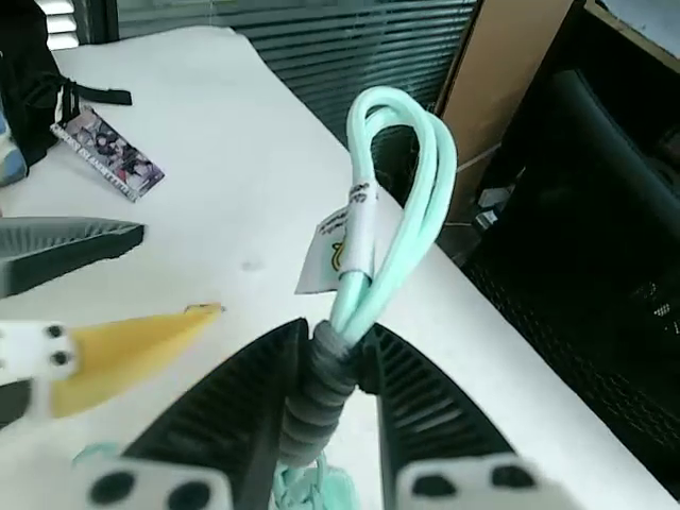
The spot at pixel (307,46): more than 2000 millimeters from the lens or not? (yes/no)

no

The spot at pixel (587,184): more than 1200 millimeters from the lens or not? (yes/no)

no

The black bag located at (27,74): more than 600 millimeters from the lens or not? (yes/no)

no

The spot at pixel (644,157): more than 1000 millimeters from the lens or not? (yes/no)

no

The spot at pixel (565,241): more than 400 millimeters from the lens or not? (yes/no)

yes

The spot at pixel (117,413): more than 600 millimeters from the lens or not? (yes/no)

no

